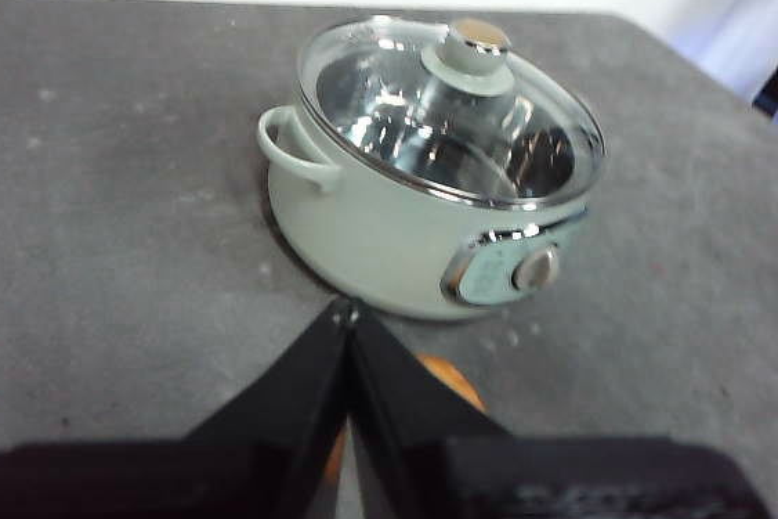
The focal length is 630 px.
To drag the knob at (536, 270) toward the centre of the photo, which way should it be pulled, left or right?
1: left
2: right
1
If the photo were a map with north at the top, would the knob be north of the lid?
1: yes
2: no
2
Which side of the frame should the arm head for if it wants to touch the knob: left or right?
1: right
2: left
1
